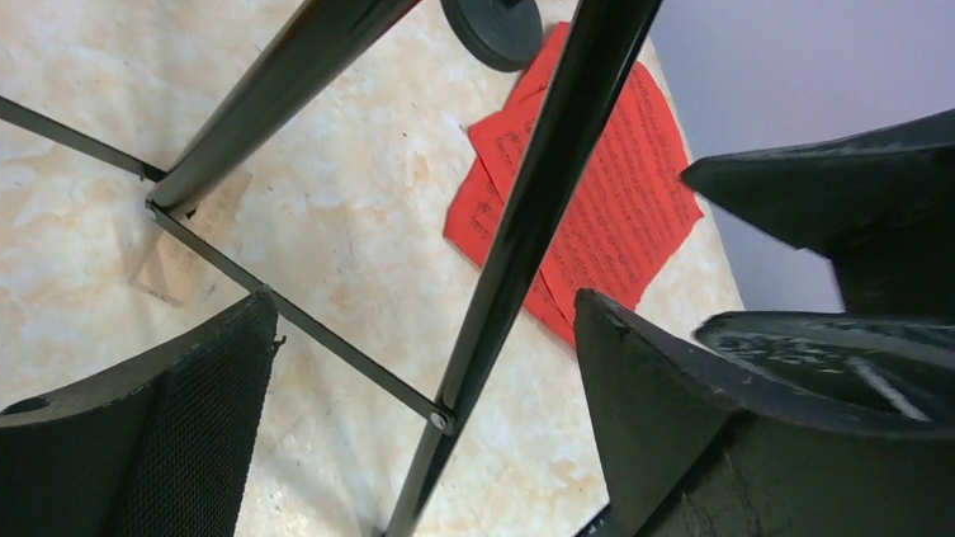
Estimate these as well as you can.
The forward distance from the fingertips along the gripper's pointing direction to the wooden block at [169, 273] is 0.064 metres.
The side offset from the fingertips to the wooden block at [169, 273] works out to 0.116 metres left.
